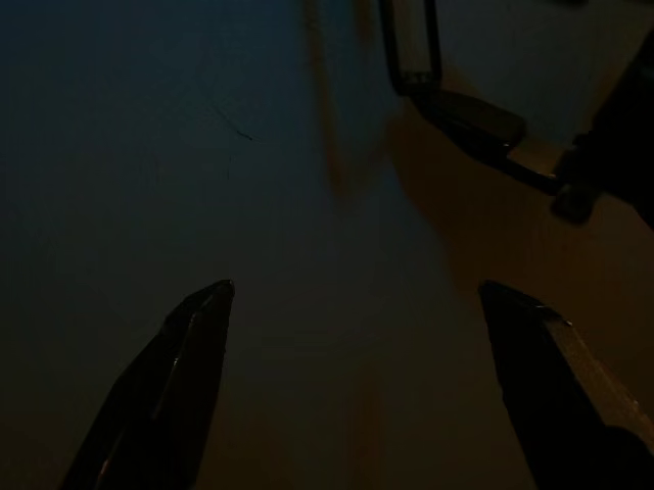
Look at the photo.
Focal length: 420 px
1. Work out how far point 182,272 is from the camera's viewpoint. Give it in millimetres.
About 211 millimetres.
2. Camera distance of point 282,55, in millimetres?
196 millimetres, roughly.
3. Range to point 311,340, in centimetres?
It's roughly 23.4 centimetres from the lens.
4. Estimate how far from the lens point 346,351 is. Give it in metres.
Estimated at 0.240 metres.
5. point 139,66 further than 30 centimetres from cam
No
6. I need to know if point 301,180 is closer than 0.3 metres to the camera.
Yes
